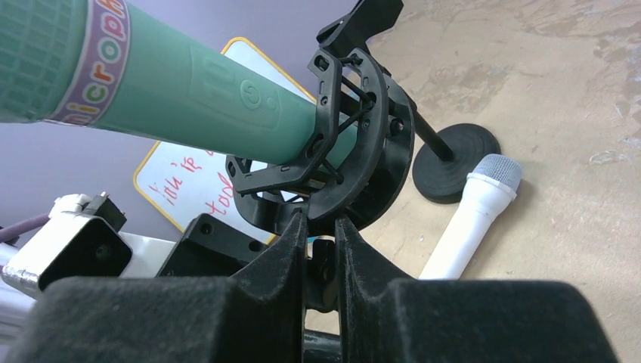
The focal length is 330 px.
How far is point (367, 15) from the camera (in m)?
0.276
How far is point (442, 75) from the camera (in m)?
0.510
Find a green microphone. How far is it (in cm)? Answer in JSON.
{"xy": [103, 69], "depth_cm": 8.8}
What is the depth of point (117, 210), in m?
0.183
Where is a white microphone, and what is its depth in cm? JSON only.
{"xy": [493, 183], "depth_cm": 31.3}
